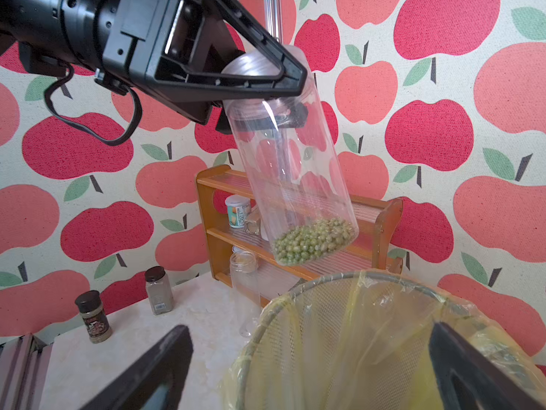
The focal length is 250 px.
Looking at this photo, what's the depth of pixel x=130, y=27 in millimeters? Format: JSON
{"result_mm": 135}
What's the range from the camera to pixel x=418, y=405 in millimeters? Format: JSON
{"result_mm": 274}
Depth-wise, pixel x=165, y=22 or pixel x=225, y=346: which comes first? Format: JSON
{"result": "pixel x=165, y=22"}
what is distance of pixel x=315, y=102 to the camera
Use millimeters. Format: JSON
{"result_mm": 150}
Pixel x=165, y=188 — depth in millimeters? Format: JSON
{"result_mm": 752}
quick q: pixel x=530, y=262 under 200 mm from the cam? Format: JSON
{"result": false}
